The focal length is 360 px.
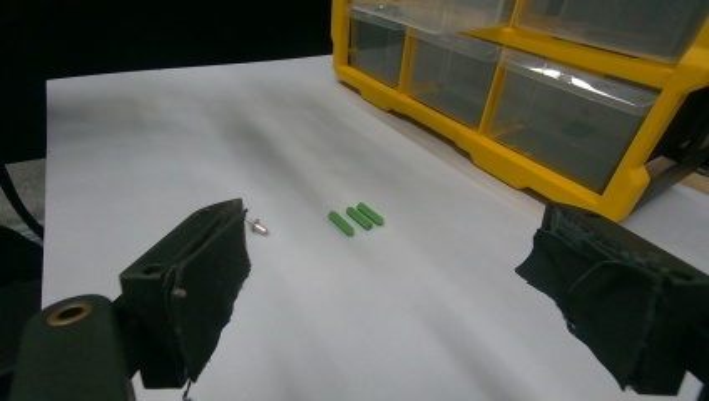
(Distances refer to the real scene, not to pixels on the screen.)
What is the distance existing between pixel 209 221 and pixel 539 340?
18.9 centimetres

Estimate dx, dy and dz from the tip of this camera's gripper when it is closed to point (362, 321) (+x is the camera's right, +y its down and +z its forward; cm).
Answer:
(-0.4, 5.8, 8.7)

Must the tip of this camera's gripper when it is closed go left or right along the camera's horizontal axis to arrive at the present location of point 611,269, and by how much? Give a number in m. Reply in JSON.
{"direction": "right", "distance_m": 0.038}

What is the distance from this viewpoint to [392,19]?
1.229 ft

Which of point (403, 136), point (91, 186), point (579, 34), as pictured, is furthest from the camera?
point (403, 136)

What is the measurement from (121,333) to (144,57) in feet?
2.351

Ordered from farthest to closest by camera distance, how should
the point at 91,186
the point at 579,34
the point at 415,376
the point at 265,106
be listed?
1. the point at 265,106
2. the point at 91,186
3. the point at 579,34
4. the point at 415,376

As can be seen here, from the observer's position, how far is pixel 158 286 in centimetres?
6.2

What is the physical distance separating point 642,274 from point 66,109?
0.502 m

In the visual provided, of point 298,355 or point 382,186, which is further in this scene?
point 382,186

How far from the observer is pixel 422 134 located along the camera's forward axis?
0.396 metres

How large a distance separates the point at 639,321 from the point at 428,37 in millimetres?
349

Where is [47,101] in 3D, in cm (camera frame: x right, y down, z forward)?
(-34.5, -11.3, 40.7)

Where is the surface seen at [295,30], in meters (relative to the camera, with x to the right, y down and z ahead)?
(-0.116, -0.343, 0.728)

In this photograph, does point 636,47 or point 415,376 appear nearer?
point 415,376

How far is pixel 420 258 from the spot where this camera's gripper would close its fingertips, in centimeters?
13.8

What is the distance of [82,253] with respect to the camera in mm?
227

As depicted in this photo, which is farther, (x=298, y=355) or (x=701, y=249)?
(x=701, y=249)

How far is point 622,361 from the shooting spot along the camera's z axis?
66mm

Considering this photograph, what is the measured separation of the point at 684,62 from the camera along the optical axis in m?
0.205

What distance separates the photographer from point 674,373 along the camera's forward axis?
63 millimetres

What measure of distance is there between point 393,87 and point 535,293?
294mm

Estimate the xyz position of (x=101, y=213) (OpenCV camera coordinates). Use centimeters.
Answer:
(-18.1, 0.9, 25.9)

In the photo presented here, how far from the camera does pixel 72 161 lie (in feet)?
1.020

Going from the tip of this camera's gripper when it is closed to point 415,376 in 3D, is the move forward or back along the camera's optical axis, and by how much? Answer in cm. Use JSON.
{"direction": "forward", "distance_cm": 6.3}

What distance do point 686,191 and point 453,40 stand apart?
0.255m

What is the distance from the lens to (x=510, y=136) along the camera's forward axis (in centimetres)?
32.1
